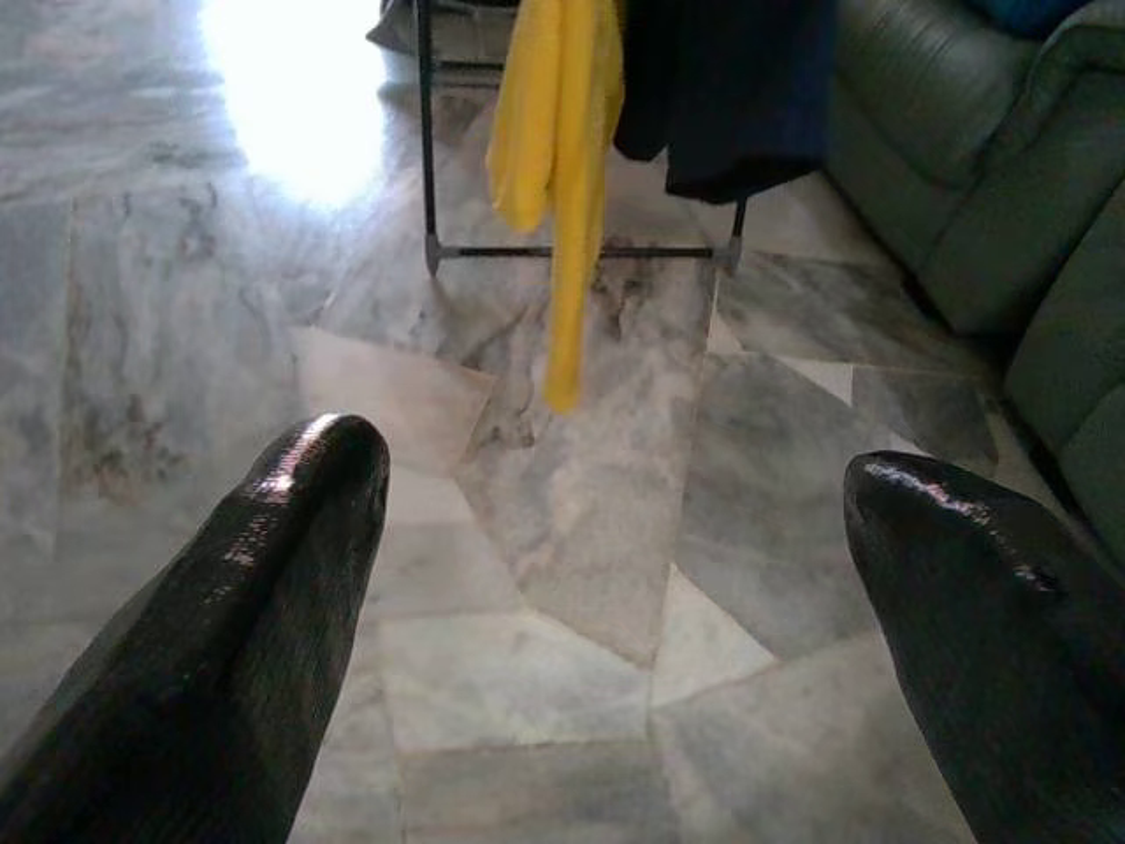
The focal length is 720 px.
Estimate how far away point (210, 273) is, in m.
1.181
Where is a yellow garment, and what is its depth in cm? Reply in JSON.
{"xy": [565, 87], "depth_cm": 56.3}
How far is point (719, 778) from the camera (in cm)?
76.9
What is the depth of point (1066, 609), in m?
0.063
